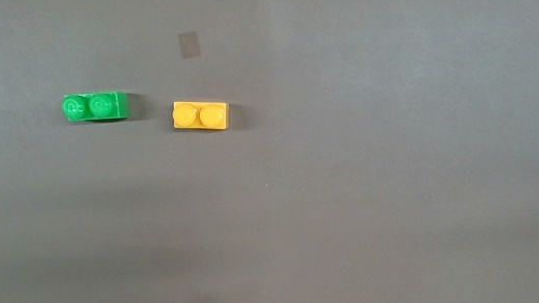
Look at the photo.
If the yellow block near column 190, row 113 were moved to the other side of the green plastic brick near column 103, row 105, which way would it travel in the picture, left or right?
Left
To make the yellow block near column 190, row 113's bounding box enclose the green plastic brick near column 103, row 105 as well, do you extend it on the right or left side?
Left
